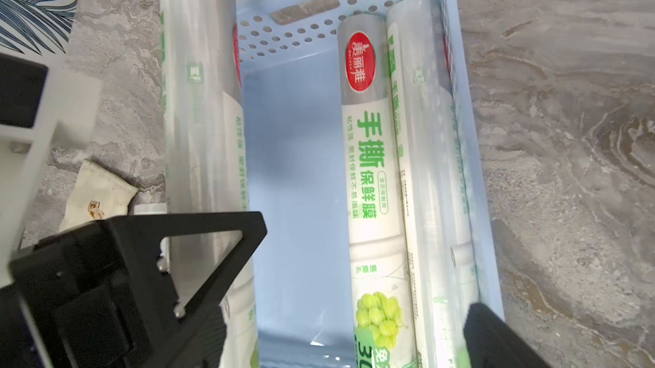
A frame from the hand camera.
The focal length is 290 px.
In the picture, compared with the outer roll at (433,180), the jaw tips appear lower.
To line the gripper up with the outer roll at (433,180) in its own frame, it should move 2.4 inches to the right and 1.0 inches down.
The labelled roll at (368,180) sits 5.6 inches from the gripper's fingertips.
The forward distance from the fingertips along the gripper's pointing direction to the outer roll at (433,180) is 5.0 inches.
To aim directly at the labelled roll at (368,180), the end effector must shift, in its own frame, down.
